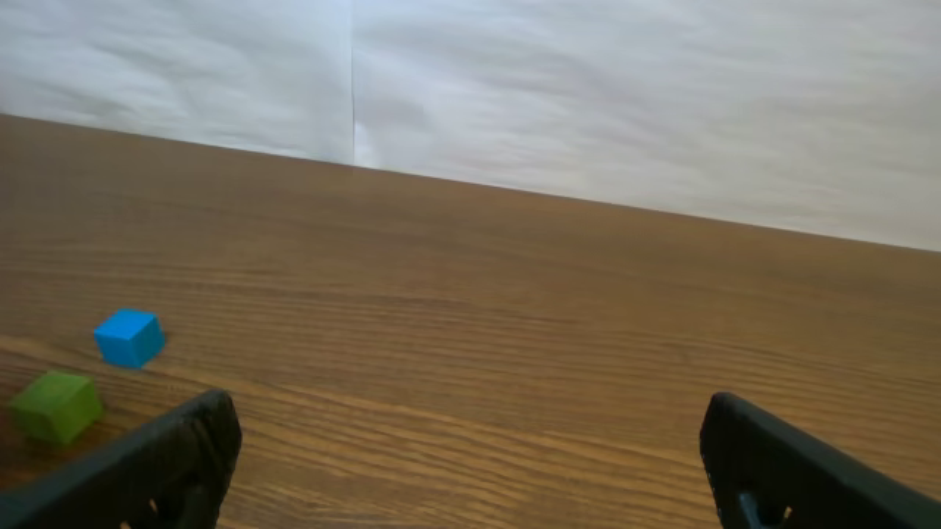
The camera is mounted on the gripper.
Can you tell me the distance from the gripper's fingers to the green cube located at (x=58, y=407)?
The distance from the fingertips to the green cube located at (x=58, y=407) is 0.275 m.
